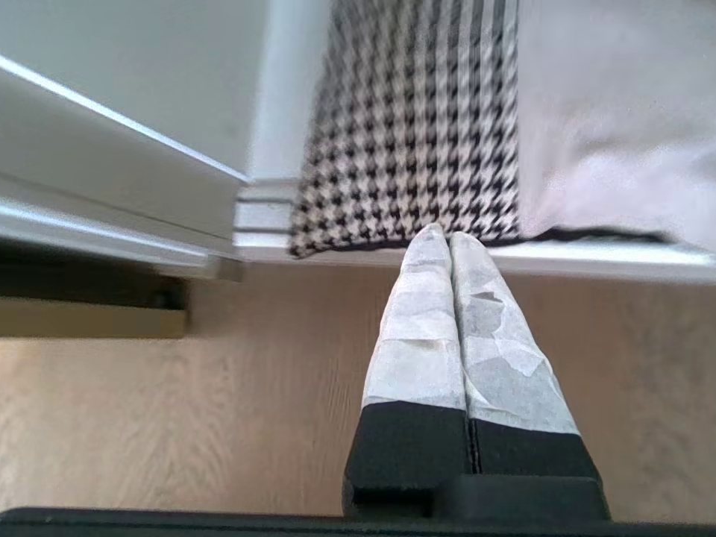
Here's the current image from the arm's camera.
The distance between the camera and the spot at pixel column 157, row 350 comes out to 79.6 centimetres.
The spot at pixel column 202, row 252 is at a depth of 66.8 centimetres.
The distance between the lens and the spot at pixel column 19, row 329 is 55.7 centimetres.
